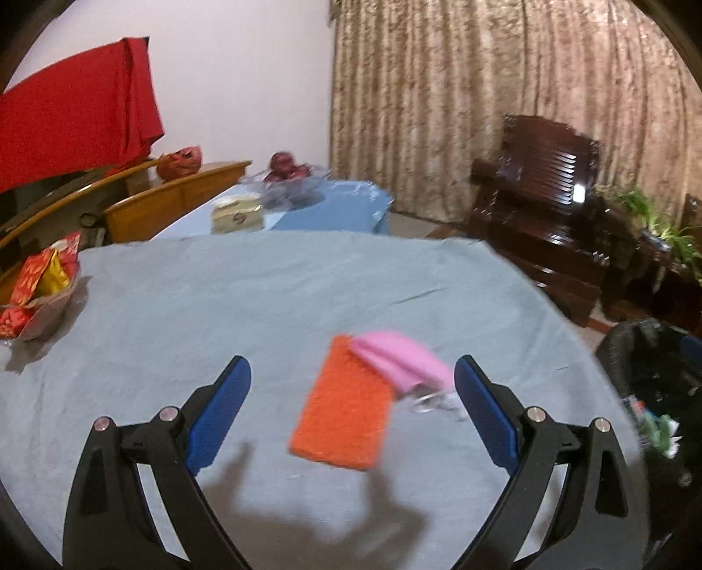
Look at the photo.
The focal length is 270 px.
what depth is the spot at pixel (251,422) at Estimated at 19.6 cm.
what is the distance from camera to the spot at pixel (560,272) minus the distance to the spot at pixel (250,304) Around 66.6 cm deeper.
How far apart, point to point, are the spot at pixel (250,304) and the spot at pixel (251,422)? About 17.3 cm.
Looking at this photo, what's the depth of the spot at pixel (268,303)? Approximately 33.4 cm.
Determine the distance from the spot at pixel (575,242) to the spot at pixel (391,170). I get 159.3 cm.
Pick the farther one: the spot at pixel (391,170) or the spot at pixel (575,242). The spot at pixel (391,170) is further.
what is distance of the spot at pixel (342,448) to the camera Approximately 16.9 cm.
